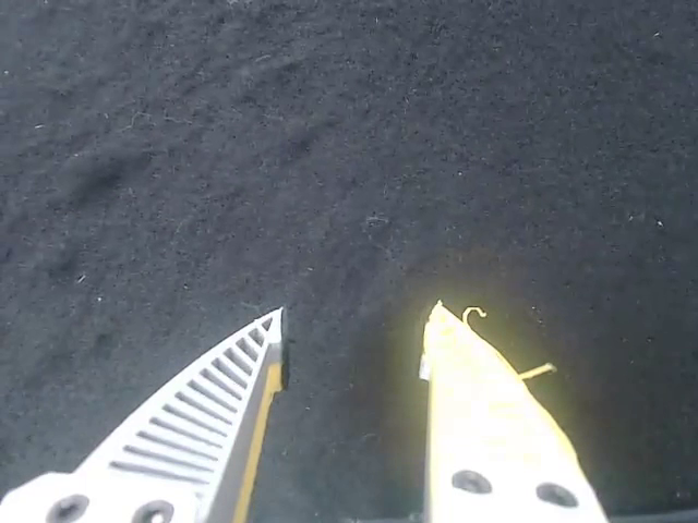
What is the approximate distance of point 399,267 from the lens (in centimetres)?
17.4

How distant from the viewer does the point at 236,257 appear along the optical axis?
0.176 meters

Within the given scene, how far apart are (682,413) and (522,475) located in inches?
4.66

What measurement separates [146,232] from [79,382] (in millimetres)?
55

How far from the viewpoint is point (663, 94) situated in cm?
19.3

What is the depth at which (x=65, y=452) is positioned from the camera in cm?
15.8

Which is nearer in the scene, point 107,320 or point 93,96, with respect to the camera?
point 107,320

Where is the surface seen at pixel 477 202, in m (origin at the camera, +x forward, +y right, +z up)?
(0.180, 0.051, 0.019)

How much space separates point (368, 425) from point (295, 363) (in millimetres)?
31

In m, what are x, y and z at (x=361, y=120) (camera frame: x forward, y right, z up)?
(0.189, 0.010, 0.051)

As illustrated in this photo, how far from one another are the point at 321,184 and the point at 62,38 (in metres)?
0.121

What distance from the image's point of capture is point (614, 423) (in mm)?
159

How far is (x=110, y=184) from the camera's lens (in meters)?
0.183

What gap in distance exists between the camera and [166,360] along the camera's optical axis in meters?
0.166

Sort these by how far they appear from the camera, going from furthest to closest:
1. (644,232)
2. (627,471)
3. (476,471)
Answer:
1. (644,232)
2. (627,471)
3. (476,471)

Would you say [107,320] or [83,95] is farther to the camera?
[83,95]

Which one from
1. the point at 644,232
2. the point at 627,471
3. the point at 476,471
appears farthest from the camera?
the point at 644,232

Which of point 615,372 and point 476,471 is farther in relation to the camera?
point 615,372

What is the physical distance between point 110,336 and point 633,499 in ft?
0.575

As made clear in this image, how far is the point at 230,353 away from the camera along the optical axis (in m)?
0.109

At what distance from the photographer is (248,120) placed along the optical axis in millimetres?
190

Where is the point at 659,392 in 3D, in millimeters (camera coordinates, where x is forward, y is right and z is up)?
(162, 105, -45)

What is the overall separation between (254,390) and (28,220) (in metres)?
0.130
